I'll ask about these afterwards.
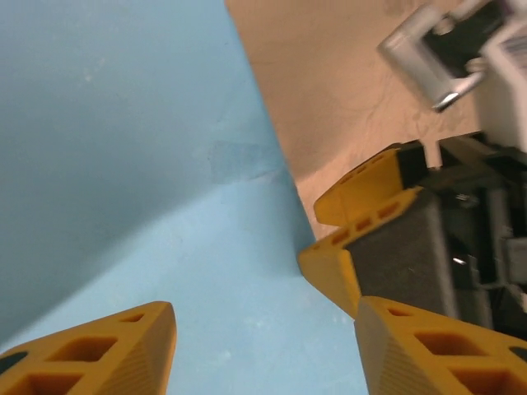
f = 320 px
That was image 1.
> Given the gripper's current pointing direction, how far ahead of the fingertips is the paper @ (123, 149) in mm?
~34 millimeters.
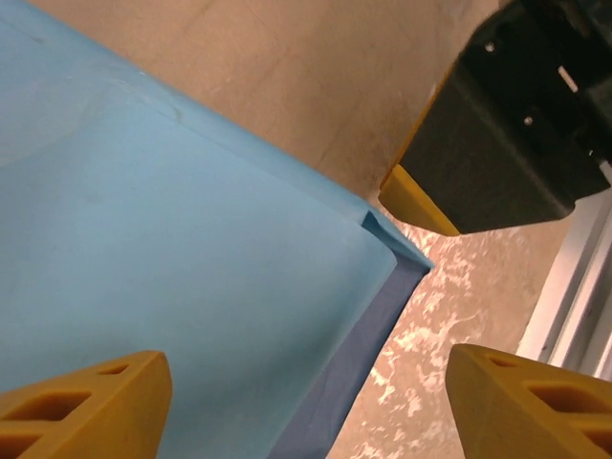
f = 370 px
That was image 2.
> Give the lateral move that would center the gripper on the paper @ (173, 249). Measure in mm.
37 millimeters left.
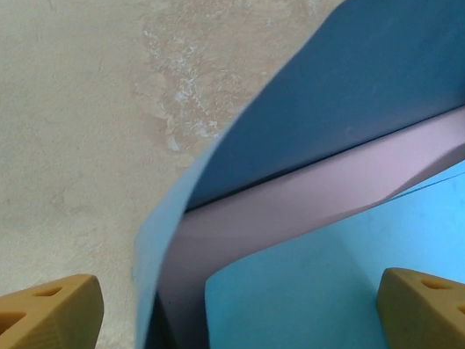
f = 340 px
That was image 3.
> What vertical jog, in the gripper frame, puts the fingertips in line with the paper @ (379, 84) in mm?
50 millimeters up.
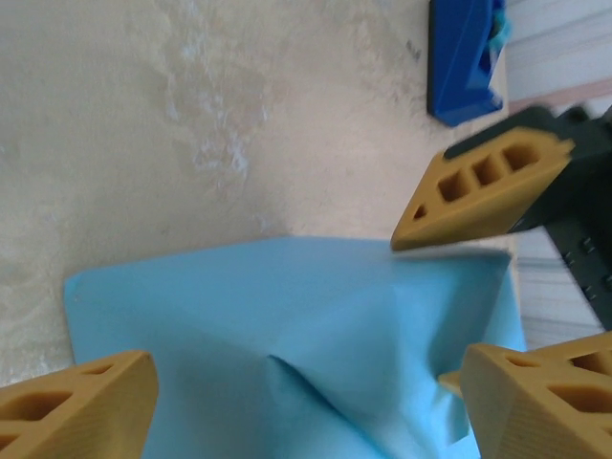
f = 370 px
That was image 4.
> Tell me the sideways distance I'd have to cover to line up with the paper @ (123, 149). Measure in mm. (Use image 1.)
47 millimeters left.
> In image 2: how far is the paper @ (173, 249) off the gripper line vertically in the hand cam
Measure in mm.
20 millimeters up.
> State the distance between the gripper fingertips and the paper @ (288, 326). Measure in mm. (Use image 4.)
~10 millimeters.
